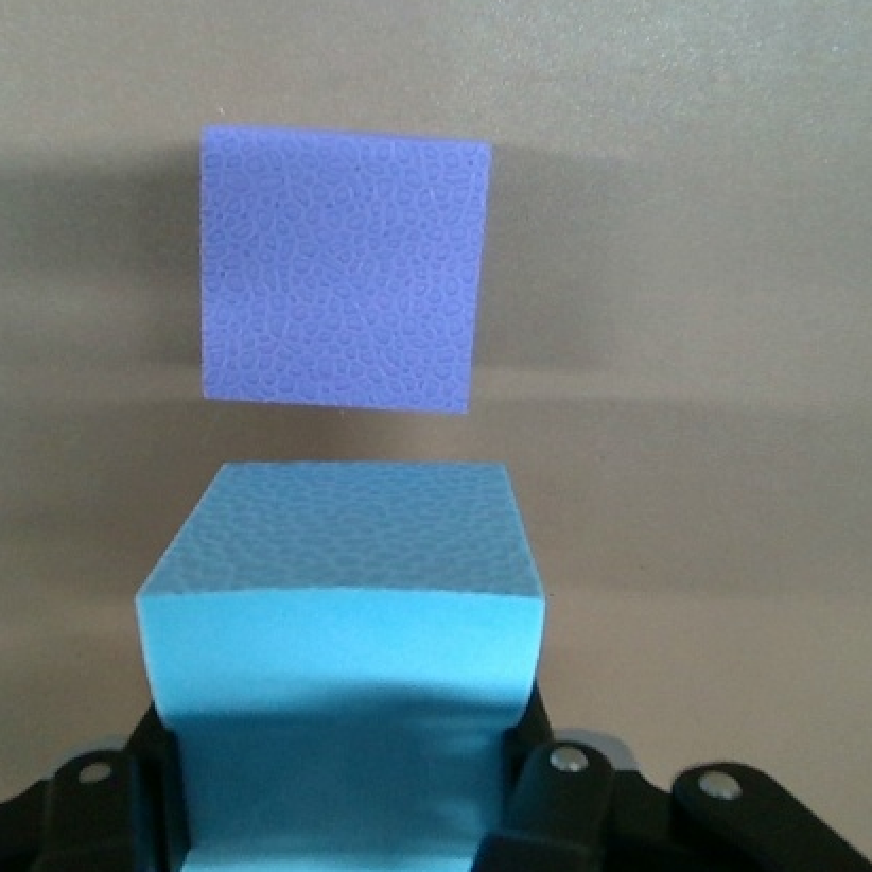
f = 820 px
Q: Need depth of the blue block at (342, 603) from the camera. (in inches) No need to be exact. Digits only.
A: 5
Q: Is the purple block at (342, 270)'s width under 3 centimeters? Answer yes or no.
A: no
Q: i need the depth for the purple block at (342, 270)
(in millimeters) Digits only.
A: 171
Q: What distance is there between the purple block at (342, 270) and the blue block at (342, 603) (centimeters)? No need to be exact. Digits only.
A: 8
